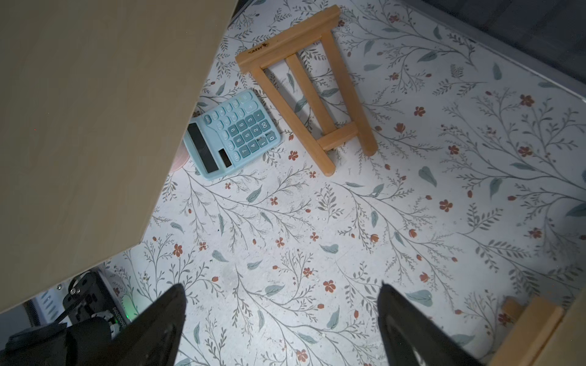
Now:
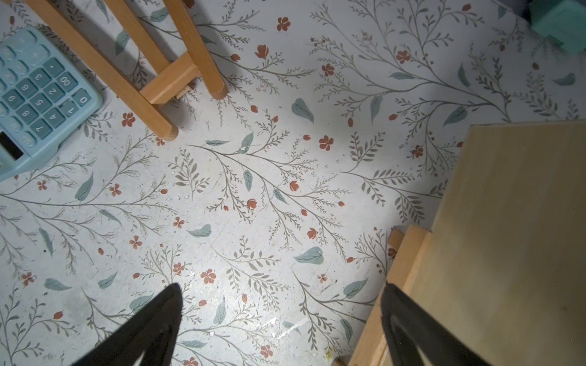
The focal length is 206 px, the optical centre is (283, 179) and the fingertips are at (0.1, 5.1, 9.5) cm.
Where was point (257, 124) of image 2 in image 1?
[388, 179]
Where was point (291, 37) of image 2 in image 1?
[424, 121]
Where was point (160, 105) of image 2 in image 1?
[326, 151]
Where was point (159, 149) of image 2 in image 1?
[310, 180]
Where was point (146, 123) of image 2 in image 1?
[316, 161]
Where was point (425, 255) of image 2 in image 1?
[555, 332]
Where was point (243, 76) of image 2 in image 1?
[382, 142]
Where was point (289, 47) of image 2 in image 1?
[422, 128]
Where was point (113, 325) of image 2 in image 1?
[250, 300]
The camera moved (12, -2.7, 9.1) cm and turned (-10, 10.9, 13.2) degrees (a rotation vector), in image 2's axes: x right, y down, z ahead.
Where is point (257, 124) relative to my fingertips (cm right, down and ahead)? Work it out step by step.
Same point in image 1: (388, 179)
Lens distortion: small
Without the rotation = (388, 179) rotated by (10, -10.9, -13.2) degrees = (338, 126)
Shift in x = 338 - 257 = 81 px
Pixels from centre = 338 - 283 = 55 px
Depth = (focal length * move right - pixels from centre * move ahead) / shift = (206 * 12 - 55 * 9.1) / 81 = (2472 - 500.5) / 81 = 1971.5 / 81 = 24.3 cm
Right of the camera ~ -3.2 cm
Down from the camera ~ -6.1 cm
From the fingertips = (right, down, depth) - fingertips = (-3.2, -6.1, 24.3) - (0.1, 5.1, 9.5) = (-3.3, -11.2, 14.8) cm
Is that point where the fingertips would close? no
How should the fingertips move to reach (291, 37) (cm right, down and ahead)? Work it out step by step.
Same point in image 1: (424, 121)
Lens distortion: small
Without the rotation = (424, 121) rotated by (10, -10.9, -13.2) degrees = (361, 62)
Shift in x = 361 - 291 = 70 px
Pixels from centre = 361 - 283 = 78 px
Depth = (focal length * move right - pixels from centre * move ahead) / shift = (206 * 12 - 78 * 9.1) / 70 = (2472 - 709.8) / 70 = 1762.2 / 70 = 25.2 cm
Right of the camera ~ 0.9 cm
Down from the camera ~ -16.3 cm
From the fingertips = (right, down, depth) - fingertips = (0.9, -16.3, 25.2) - (0.1, 5.1, 9.5) = (0.8, -21.4, 15.7) cm
Is that point where the fingertips would close? no
